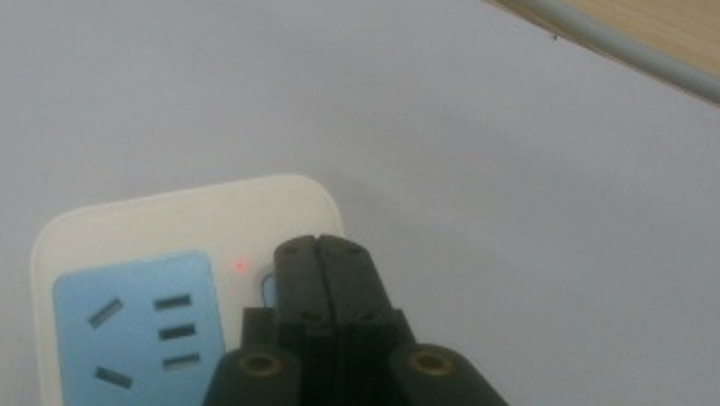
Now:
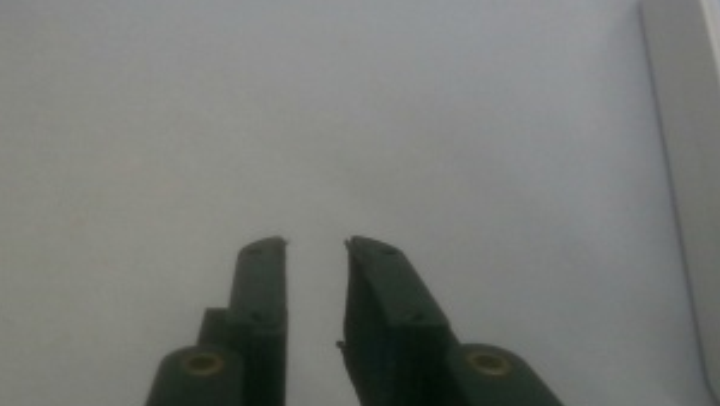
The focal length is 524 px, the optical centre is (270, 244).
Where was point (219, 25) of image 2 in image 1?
out of view
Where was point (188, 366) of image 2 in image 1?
on the gripper
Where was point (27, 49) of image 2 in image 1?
out of view
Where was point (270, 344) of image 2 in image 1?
on the gripper
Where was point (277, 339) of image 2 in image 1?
on the gripper
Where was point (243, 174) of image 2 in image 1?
out of view
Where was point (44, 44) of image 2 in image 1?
out of view
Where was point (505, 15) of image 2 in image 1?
out of view
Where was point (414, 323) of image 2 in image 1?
on the gripper
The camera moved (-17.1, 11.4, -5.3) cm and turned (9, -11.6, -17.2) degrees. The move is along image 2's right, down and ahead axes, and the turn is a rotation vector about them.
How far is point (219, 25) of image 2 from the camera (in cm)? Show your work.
Same point in image 1: out of view, so can't triangulate
Estimated depth ≈ 20.7 cm
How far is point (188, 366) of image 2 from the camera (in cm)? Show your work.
Same point in image 1: it moves with the camera, so can't triangulate
Estimated depth ≈ 6.9 cm
